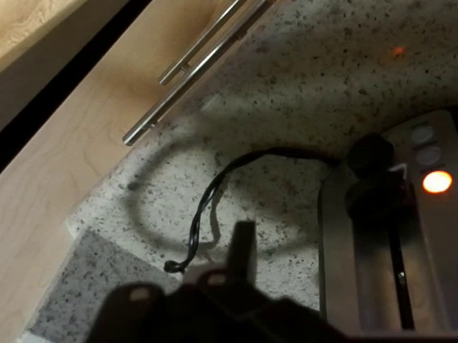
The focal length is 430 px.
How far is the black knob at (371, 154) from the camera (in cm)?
25.6
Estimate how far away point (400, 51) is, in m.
0.26
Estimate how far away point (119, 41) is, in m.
0.58
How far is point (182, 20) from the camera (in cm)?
72.3
